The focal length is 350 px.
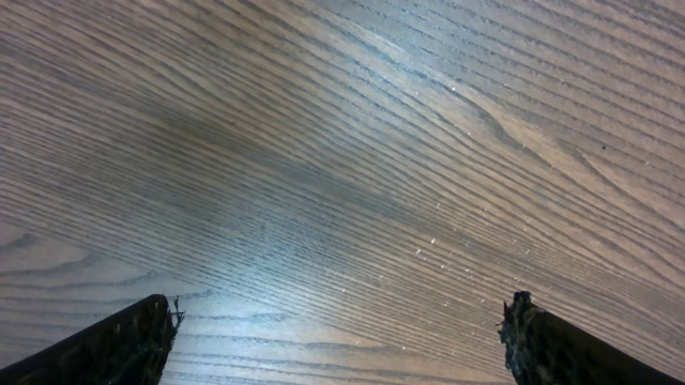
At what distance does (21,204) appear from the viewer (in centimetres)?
17.2

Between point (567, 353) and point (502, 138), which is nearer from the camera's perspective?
point (567, 353)

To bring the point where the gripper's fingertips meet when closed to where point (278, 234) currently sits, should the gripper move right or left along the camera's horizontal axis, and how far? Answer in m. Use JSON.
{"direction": "left", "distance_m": 0.036}

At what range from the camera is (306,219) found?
19.4 centimetres

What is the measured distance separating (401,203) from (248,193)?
0.278ft

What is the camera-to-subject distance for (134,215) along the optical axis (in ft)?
0.59

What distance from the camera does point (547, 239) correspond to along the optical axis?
0.22 m

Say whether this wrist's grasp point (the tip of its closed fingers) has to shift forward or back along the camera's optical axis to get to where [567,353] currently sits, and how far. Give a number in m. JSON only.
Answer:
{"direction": "back", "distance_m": 0.023}

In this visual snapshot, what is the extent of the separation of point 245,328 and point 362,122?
0.14 metres

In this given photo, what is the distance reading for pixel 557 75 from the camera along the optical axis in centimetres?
18.6

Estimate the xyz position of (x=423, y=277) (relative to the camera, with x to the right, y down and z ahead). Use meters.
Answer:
(0.049, 0.053, 0.217)

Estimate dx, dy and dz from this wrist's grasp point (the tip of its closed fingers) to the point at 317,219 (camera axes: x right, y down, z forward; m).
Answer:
(-0.014, -0.019, 0.100)

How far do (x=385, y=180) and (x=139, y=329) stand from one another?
138 mm

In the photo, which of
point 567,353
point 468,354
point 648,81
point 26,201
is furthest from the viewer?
point 468,354

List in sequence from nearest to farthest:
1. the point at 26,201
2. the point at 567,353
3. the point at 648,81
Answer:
the point at 567,353 → the point at 26,201 → the point at 648,81

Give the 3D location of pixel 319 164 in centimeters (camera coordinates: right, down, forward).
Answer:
(-1.3, -1.5, 18.5)

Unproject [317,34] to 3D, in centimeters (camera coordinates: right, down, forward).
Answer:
(-1.3, -7.5, 16.5)

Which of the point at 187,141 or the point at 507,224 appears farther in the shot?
the point at 507,224

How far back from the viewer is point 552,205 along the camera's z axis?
212 millimetres

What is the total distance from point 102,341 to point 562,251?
0.24 meters

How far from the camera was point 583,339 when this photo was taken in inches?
2.78

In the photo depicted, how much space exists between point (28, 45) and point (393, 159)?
0.577ft

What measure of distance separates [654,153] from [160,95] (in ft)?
0.92

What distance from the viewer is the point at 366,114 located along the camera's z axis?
0.18 m

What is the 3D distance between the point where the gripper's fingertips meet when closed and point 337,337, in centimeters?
14.1

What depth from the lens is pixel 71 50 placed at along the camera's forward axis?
15.4 centimetres
